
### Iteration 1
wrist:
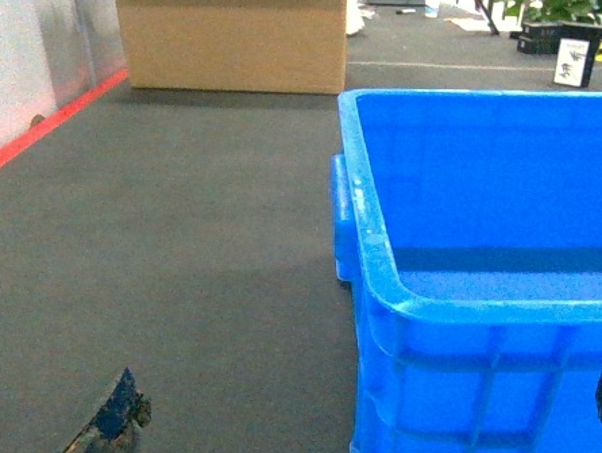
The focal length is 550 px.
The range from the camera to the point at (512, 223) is fifty-four centimetres.
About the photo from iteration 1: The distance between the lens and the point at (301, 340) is forty-four centimetres.

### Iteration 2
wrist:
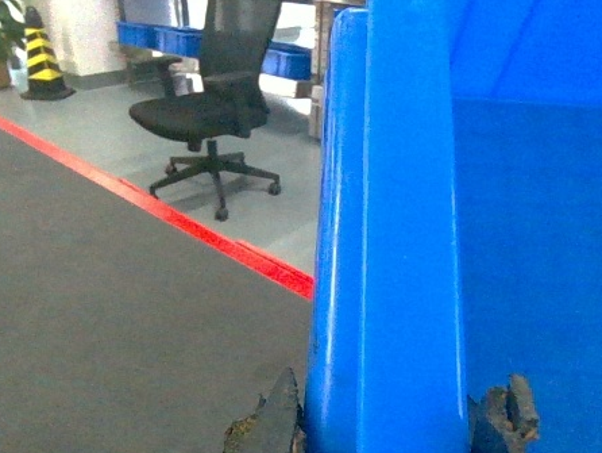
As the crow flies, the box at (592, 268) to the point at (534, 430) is twenty-one centimetres.
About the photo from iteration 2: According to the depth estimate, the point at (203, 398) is forty-five centimetres from the camera.

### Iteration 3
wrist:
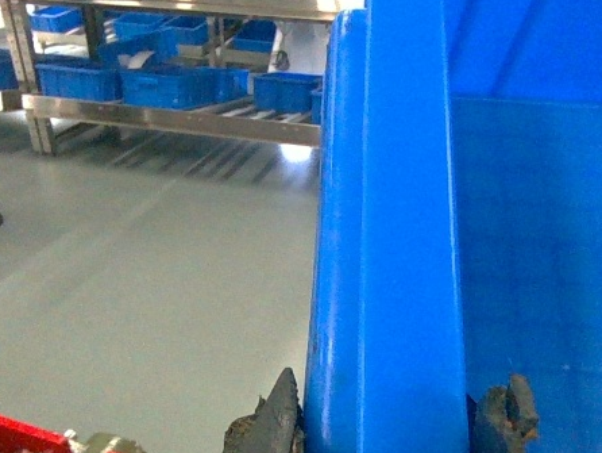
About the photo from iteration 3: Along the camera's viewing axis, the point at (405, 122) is ten centimetres out.
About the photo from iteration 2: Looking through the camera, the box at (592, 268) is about twenty-five centimetres away.
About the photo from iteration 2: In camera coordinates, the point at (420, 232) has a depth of eight centimetres.
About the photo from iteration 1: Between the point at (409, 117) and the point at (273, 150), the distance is thirty-nine centimetres.
